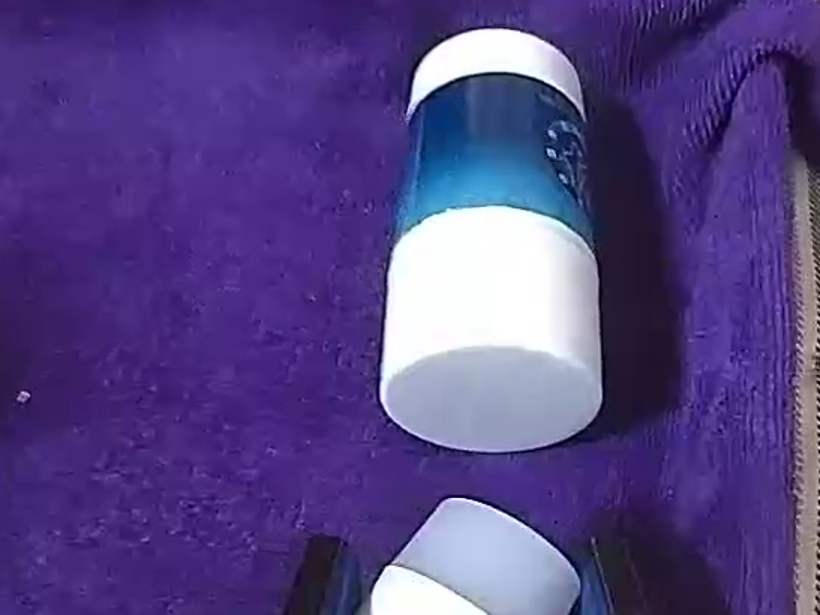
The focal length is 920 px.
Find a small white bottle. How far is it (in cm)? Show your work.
Position in the image: (493, 263)
Edge pixels: (396, 241), (592, 241)
Apparent size = 592 − 396 = 196 px
Physical size ≈ 3.2 cm
Distance = focal length × physical size ÷ apparent size = 920 × 3.2 ÷ 196 = 15.0 cm
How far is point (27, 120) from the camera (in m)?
0.208
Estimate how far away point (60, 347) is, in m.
0.172
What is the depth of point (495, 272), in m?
0.141
